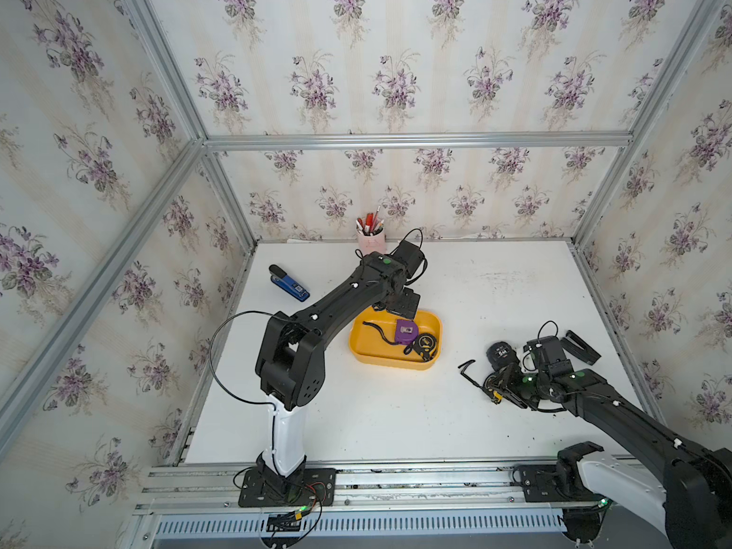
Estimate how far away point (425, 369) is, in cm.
91.9
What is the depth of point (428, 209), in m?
1.174
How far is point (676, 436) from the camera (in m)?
0.473
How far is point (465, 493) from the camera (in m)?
0.744
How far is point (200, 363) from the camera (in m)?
0.972
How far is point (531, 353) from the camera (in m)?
0.722
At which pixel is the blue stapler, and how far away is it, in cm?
(281, 279), 108.2 cm
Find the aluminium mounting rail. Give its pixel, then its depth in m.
(476, 499), 0.738 m
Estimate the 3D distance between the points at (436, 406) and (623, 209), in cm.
81.0
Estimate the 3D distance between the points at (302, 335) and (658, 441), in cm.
52.5
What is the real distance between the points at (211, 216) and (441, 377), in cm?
82.4
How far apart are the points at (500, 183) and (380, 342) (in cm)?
62.9
